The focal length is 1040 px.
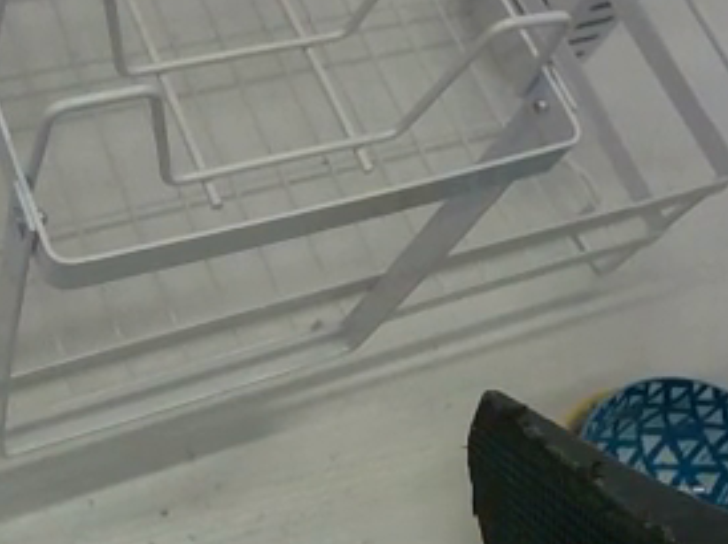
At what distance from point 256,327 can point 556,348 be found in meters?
0.163

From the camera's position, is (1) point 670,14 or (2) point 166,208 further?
(1) point 670,14

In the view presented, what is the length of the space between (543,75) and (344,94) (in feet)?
0.989

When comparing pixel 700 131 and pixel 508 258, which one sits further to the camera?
pixel 508 258

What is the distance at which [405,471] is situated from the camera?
19.86 inches

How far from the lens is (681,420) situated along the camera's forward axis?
49.2 cm

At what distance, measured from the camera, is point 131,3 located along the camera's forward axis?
0.566 metres

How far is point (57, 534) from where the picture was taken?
434mm

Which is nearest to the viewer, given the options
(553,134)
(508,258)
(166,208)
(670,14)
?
(553,134)

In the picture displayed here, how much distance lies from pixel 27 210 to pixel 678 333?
443 mm

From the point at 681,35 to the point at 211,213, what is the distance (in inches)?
13.97

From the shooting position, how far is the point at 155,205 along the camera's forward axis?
1.724ft

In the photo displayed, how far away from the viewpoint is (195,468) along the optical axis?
1.539ft

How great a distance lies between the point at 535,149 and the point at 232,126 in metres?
0.277

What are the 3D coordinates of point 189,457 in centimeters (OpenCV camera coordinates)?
(-8.0, 8.6, 47.0)

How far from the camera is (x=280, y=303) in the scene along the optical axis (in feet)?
1.662

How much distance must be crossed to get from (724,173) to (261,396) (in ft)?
0.797

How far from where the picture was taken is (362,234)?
0.559 metres

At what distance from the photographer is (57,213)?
0.505 m

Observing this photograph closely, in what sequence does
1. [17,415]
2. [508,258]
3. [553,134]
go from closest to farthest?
[553,134], [17,415], [508,258]

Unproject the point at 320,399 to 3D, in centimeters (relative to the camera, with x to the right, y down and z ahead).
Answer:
(-2.2, 6.2, 50.7)

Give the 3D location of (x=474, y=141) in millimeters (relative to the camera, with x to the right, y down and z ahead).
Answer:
(61, -74, 614)
